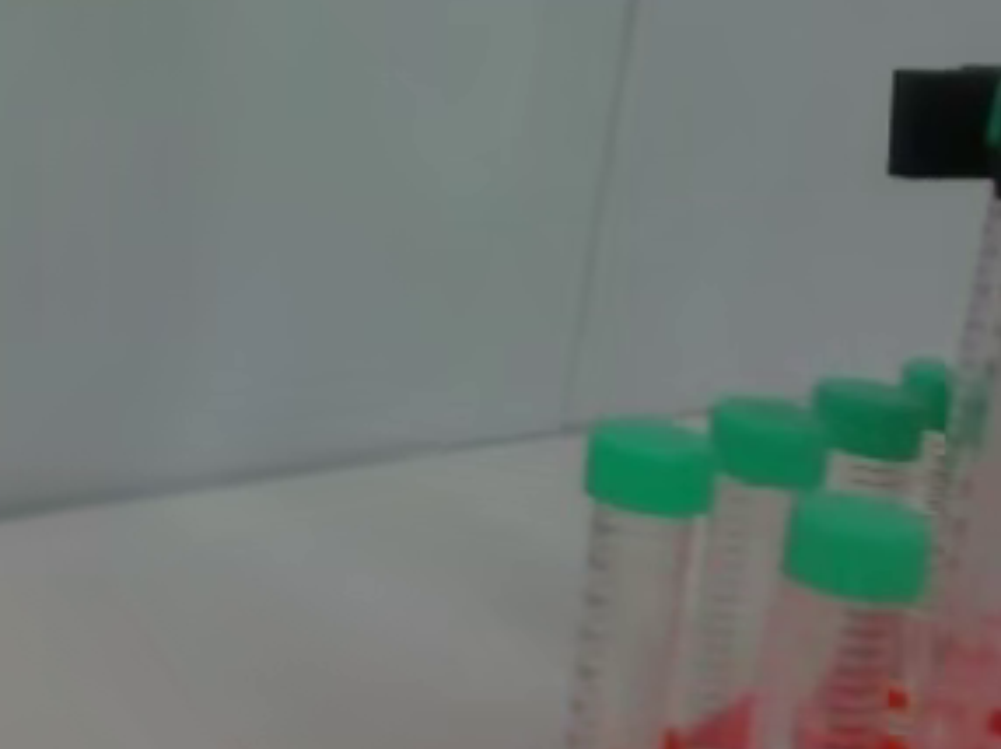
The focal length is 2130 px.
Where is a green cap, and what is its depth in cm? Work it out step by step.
Position in the image: (852, 544)
Edge pixels: (850, 600), (865, 500)
Size in the image = sqrt((865 - 850)^2 + (600 - 500)^2) = 101 px
Physical size: about 1.6 cm
Distance from the camera = focal length * physical size / size in the image = 2130 * 1.6 / 101 = 33.7 cm
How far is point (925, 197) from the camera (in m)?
0.855
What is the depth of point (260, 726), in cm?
49.3
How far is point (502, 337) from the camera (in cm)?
71.7
